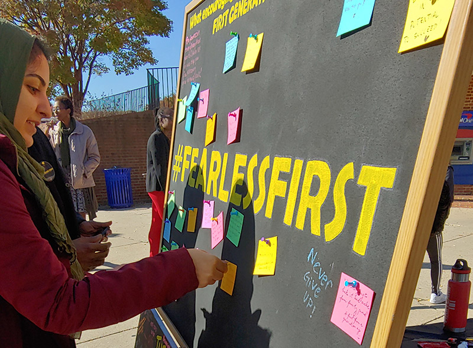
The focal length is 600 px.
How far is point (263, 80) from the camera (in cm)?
136.3
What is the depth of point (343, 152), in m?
1.126
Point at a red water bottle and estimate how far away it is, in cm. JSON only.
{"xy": [457, 297], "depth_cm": 184.2}
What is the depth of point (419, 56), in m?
1.018
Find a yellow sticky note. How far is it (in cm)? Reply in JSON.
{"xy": [266, 257], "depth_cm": 129.1}
